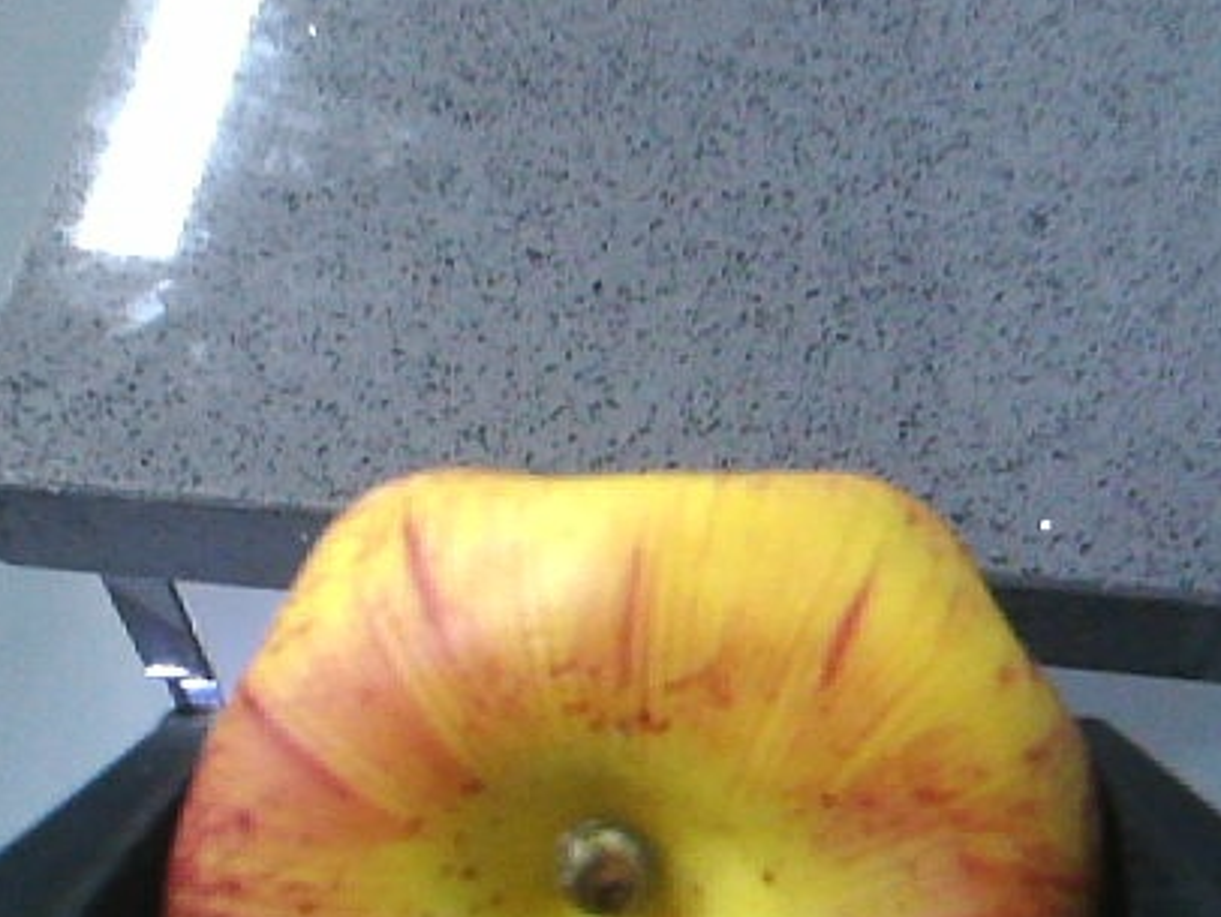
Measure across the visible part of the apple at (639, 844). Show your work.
True size: about 5.8 cm
Opposite edges: (175, 844), (1096, 844)
Apparent size = 1096 - 175 = 921 px
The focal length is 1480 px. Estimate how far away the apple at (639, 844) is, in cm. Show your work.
Distance from the camera = focal length * true size / apparent size = 1480 * 5.8 / 921 = 9.3 cm
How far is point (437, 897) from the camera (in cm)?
9.2
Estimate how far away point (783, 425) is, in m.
0.356
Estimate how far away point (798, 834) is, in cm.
9.2
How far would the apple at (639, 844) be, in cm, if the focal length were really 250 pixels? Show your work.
Distance from the camera = focal length * true size / apparent size = 250 * 5.8 / 921 = 1.6 cm
